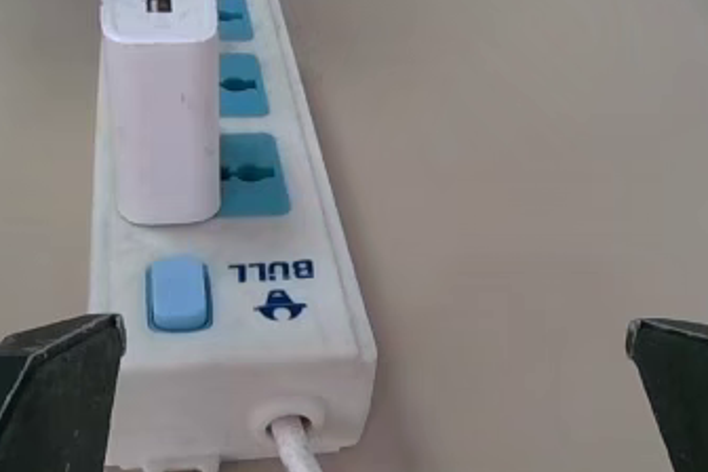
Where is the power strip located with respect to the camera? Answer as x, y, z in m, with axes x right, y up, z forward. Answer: (-0.015, -0.009, 0.175)
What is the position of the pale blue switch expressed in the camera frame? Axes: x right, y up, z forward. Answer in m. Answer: (-0.028, -0.004, 0.174)
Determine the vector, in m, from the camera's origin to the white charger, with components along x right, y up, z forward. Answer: (-0.030, 0.048, 0.166)
